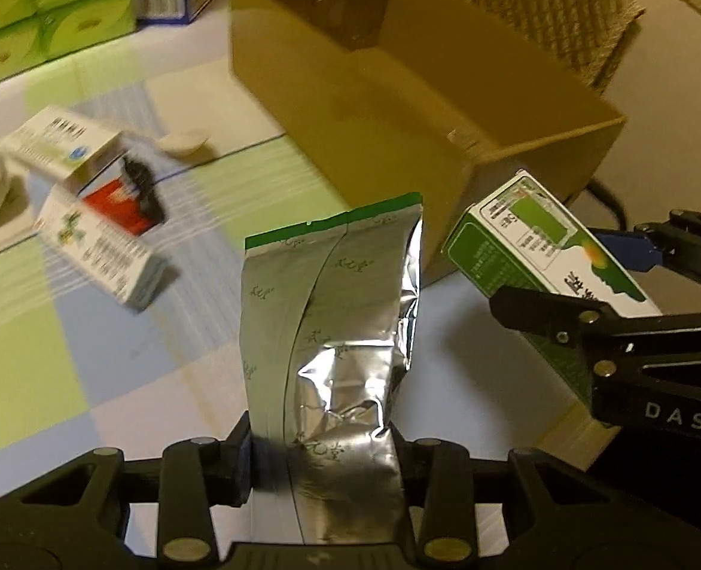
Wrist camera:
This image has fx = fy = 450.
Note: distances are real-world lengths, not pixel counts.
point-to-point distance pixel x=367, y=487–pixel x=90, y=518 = 0.067 m
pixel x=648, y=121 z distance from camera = 0.677 m
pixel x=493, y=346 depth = 0.322 m
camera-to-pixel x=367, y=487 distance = 0.103 m
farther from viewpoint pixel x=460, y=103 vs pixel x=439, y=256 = pixel x=460, y=103
